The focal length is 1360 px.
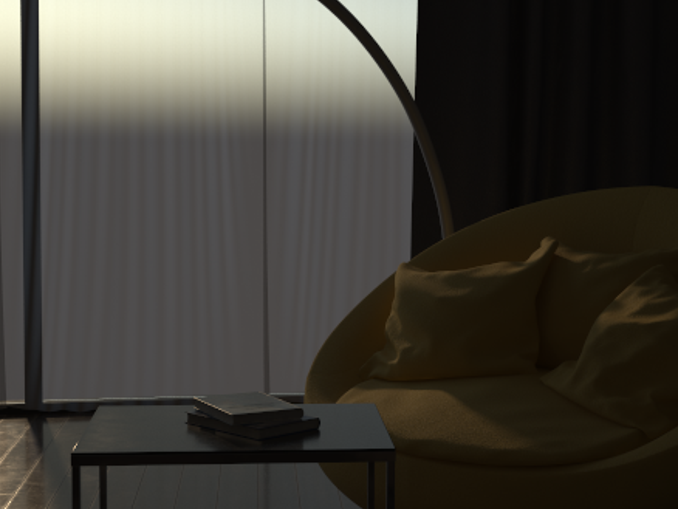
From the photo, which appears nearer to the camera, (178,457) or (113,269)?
(178,457)

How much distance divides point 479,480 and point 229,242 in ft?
8.40

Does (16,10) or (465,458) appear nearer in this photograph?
(465,458)

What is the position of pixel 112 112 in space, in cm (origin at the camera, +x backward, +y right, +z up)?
(-568, -94, 59)

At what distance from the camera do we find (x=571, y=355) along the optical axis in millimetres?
3948

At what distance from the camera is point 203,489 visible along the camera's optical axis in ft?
14.7

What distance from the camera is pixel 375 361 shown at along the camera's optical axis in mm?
4244

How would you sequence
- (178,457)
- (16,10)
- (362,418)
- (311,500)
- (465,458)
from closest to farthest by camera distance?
(178,457), (362,418), (465,458), (311,500), (16,10)

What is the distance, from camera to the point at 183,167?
5.74 meters

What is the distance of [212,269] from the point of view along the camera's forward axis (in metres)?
5.78

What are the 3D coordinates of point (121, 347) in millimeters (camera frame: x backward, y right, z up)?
(-5717, -907, -387)

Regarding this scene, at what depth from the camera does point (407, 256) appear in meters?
5.90

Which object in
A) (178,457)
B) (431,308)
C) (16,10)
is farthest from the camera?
(16,10)

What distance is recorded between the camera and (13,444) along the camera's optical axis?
16.9ft

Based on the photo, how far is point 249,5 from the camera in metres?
5.71

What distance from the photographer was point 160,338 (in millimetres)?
5726

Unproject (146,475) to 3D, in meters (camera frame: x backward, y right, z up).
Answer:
(-4.68, -0.66, -0.75)

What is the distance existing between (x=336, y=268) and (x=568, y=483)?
8.82 feet

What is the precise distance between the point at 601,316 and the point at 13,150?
9.38 feet

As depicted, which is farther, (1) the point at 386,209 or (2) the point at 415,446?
(1) the point at 386,209

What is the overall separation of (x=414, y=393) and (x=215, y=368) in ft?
6.78

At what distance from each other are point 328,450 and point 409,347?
1555 mm

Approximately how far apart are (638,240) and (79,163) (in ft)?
8.26
